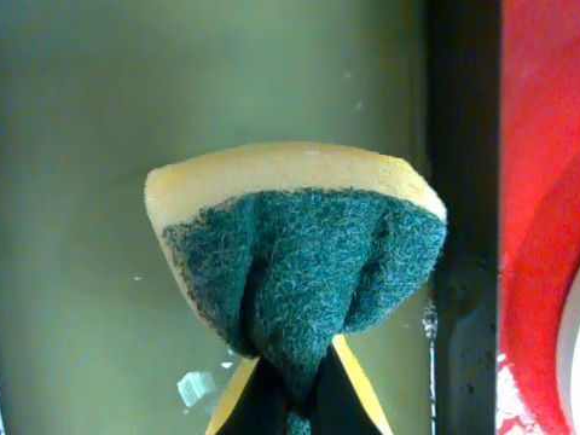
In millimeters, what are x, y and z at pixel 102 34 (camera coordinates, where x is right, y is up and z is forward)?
(-66, 65, 140)

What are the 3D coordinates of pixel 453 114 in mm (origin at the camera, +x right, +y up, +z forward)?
(59, 37, 139)

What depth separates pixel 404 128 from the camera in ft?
0.505

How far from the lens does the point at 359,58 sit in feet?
0.487

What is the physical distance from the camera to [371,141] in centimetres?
15.3

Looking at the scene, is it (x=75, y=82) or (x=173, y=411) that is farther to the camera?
(x=173, y=411)

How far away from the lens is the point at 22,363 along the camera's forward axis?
6.07 inches

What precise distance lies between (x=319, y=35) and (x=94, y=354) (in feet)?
0.496

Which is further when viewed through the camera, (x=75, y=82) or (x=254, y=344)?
(x=75, y=82)

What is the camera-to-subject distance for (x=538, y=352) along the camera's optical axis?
0.175 meters

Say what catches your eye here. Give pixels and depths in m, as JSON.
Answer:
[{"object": "dark green tray", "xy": [59, 157], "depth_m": 0.145}]

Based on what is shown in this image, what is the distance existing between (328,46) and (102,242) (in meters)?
0.113

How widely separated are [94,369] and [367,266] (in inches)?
5.17

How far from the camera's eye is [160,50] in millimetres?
142

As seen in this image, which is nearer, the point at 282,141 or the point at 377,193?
the point at 377,193

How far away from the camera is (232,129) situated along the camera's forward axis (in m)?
0.149

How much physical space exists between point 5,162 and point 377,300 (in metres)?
0.141

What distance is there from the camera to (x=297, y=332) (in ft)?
0.245
